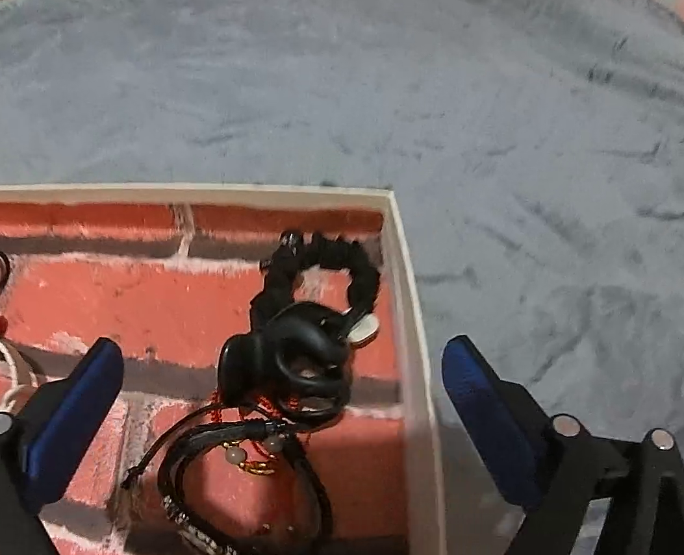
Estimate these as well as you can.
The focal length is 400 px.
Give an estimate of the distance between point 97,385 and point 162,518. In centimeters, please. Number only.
9.0
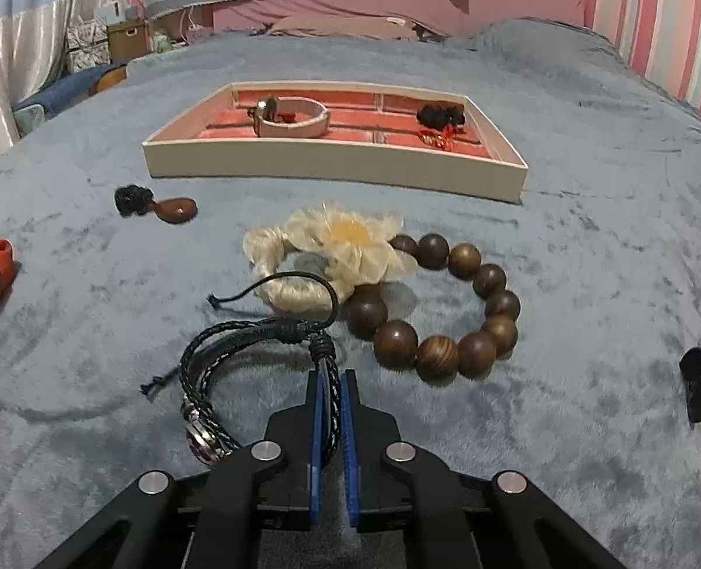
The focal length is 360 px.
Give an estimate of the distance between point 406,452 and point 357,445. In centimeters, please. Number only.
1.2
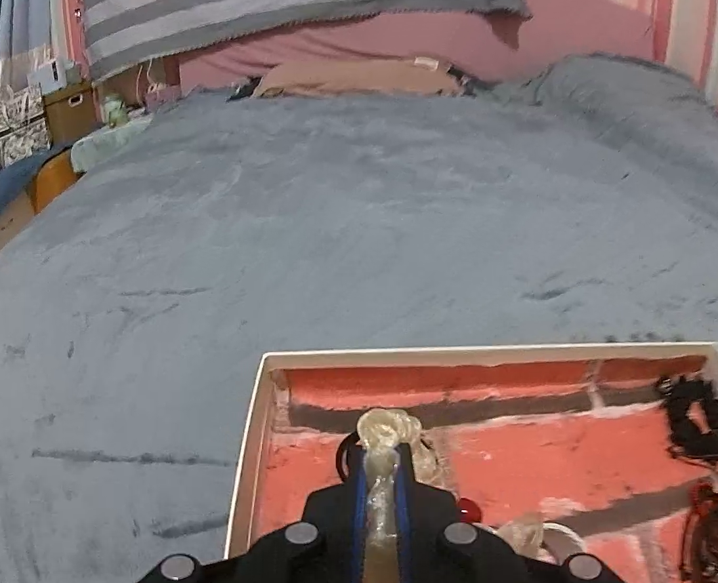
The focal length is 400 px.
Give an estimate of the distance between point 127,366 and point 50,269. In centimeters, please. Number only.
25.2
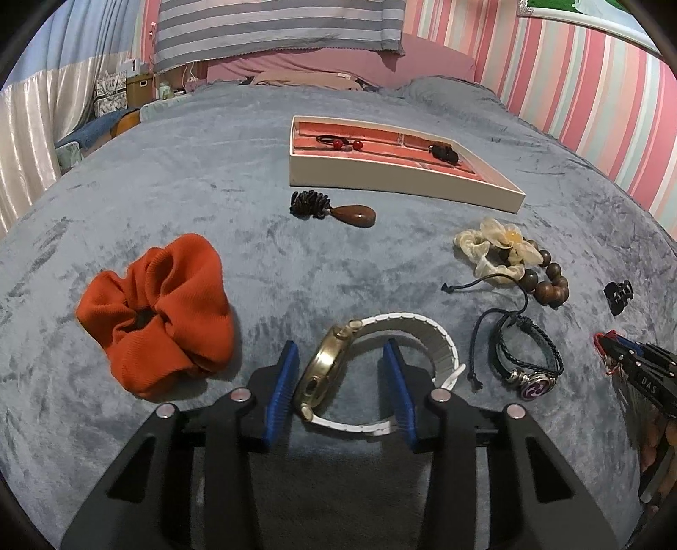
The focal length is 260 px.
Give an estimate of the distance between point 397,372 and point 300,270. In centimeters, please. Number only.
10.3
